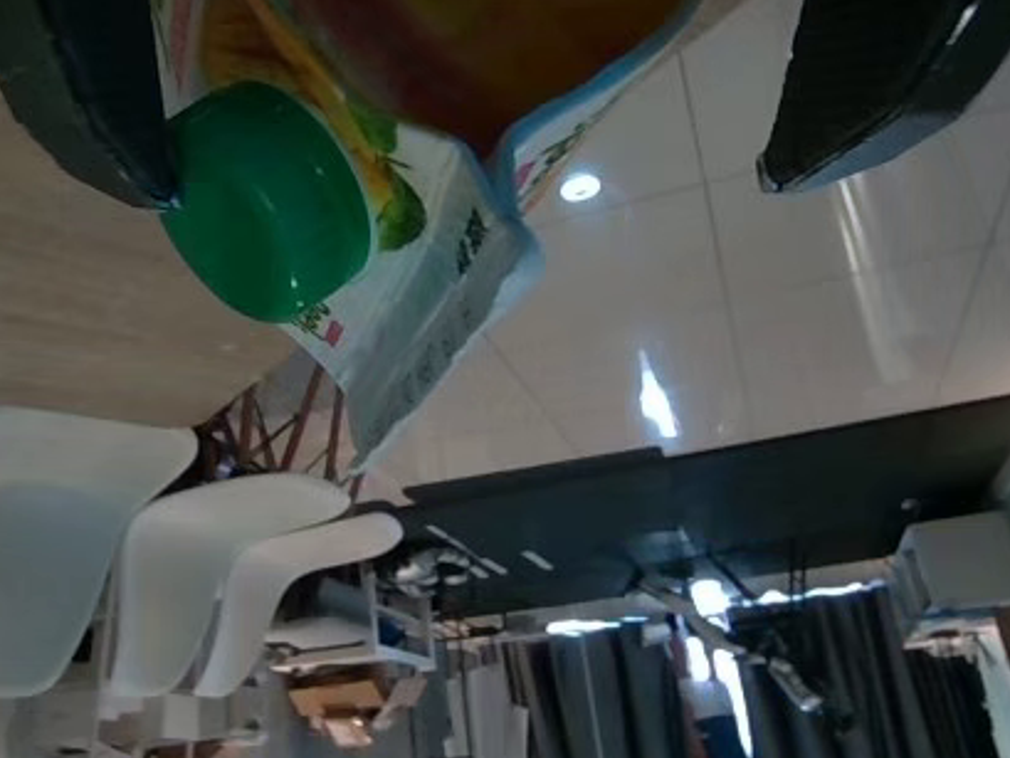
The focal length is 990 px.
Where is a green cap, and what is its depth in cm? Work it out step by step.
Location: (270, 220)
Endpoints: (195, 103), (325, 298)
Size in pixels = √((325 − 195)² + (298 − 103)²) = 234 px
True size ≈ 2.8 cm
Distance from the camera = focal length × true size / size in pixels = 990 × 2.8 / 234 = 11.8 cm
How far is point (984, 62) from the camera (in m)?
0.082
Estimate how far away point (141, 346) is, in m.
0.659
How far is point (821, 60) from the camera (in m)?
0.098
